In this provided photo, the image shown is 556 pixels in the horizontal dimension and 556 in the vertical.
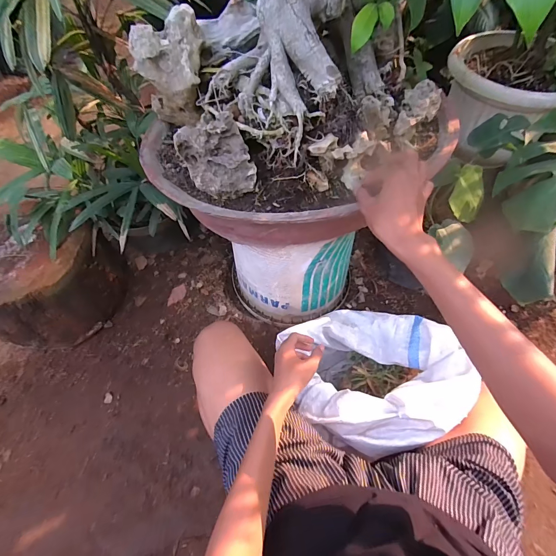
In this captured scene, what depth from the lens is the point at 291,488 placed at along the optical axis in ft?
1.55

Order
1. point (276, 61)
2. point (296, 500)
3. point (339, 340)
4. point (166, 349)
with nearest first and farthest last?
1. point (276, 61)
2. point (296, 500)
3. point (339, 340)
4. point (166, 349)

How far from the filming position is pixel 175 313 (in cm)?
91.7

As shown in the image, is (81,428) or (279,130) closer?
(279,130)

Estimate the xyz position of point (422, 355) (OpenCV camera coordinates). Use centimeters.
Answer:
(28.4, 15.2, 65.6)

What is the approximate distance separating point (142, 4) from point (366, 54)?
12.53 inches

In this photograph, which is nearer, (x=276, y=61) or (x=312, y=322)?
(x=276, y=61)

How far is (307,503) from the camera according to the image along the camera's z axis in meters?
0.45

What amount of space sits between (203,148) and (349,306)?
2.018ft

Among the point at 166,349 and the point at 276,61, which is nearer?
the point at 276,61

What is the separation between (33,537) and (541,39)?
163.4 cm

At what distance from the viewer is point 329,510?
428mm

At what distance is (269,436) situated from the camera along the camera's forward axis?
1.509 ft

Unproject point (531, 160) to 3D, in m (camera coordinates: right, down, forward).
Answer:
(0.511, -0.237, 0.674)

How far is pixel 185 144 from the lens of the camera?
1.402 feet

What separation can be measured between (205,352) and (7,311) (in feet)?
1.46

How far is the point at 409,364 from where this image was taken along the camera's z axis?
67.6 cm

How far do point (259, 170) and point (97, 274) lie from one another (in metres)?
0.57

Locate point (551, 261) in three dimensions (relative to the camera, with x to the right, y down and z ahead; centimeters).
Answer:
(60.0, -3.7, 73.3)

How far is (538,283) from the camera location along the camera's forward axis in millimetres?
737

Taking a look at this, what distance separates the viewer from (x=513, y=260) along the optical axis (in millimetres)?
754

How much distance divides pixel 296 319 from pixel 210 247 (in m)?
0.36

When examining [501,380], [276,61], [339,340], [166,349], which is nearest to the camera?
[501,380]
